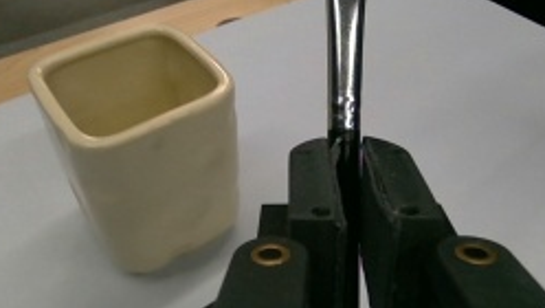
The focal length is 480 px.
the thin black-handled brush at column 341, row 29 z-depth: 10 centimeters
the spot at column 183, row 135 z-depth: 22 centimeters
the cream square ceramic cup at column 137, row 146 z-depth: 21 centimeters
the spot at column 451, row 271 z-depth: 7 centimeters
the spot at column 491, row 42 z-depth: 46 centimeters
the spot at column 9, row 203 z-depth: 31 centimeters
